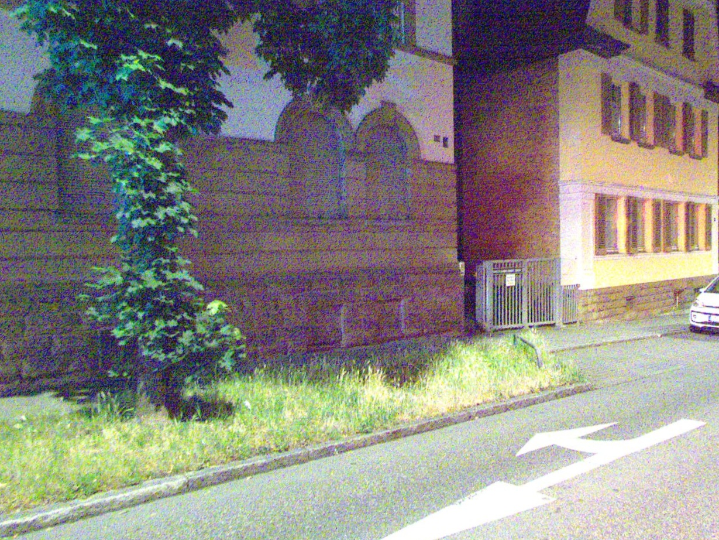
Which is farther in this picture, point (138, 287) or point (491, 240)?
point (491, 240)

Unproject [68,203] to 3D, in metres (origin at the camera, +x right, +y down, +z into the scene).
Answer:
(-3.57, -0.78, 7.15)

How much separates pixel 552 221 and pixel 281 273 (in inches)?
356

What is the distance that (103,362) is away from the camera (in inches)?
284

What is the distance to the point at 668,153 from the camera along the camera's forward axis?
17.6 m

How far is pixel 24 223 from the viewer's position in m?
6.68

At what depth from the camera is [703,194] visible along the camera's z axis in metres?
19.4

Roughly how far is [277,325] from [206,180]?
2318 millimetres

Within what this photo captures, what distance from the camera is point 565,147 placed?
1484 centimetres

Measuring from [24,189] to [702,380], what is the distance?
9015 millimetres

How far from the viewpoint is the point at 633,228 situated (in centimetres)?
1601

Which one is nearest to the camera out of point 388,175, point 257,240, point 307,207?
point 257,240

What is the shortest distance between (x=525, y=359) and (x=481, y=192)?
9483mm

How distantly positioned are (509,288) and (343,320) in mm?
4681

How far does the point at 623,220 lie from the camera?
16.1m

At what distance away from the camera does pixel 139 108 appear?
4.71 m

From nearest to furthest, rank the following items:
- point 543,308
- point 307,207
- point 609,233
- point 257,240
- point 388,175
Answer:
point 257,240
point 307,207
point 388,175
point 543,308
point 609,233

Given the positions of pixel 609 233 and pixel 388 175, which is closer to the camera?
pixel 388 175

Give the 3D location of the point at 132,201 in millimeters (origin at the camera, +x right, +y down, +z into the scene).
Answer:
(-1794, -520, 4606)

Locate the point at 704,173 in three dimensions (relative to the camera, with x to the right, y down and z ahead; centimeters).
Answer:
(1159, -311, 1940)

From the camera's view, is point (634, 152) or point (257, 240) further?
point (634, 152)

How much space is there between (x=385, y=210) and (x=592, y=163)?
7.14 m

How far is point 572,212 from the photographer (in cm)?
1476
